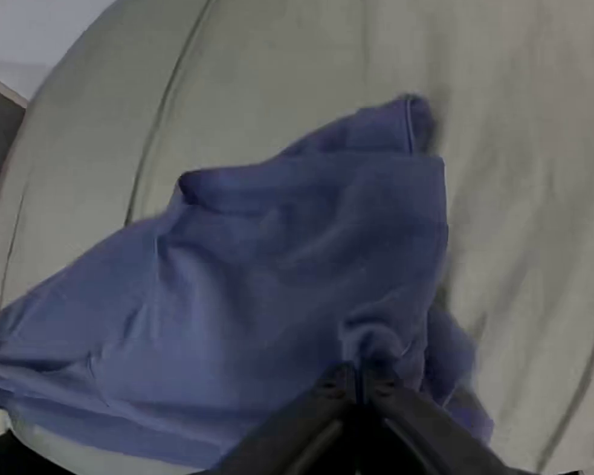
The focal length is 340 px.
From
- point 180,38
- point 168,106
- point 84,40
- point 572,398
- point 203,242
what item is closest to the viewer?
point 572,398

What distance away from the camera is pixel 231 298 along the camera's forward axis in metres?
0.21

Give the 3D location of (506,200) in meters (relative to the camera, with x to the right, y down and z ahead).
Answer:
(0.106, -0.018, 0.152)

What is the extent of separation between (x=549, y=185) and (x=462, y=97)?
77 mm

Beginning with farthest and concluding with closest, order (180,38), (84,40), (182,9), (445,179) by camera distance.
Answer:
1. (84,40)
2. (182,9)
3. (180,38)
4. (445,179)

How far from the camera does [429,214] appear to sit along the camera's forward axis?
16.6cm

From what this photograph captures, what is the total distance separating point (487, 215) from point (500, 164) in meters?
0.03

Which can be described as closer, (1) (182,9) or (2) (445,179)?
(2) (445,179)

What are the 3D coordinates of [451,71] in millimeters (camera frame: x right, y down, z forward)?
(97, -108, 190)

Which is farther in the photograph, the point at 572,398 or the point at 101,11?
the point at 101,11

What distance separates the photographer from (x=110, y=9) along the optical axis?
806 mm

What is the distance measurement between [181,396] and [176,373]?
0.66 inches

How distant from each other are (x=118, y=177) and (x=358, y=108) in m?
0.27

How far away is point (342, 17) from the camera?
0.26 metres

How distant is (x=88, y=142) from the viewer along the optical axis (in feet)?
1.43

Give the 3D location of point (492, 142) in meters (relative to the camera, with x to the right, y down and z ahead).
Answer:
(0.107, -0.053, 0.164)

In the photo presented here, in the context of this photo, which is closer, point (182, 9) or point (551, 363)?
point (551, 363)

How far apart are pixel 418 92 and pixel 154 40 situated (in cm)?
44.7

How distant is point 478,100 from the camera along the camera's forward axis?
175 mm

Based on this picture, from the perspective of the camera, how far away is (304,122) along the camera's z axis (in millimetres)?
232

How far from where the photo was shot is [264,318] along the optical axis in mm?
195

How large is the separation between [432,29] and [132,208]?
301 mm

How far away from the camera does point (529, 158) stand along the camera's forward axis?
151 millimetres
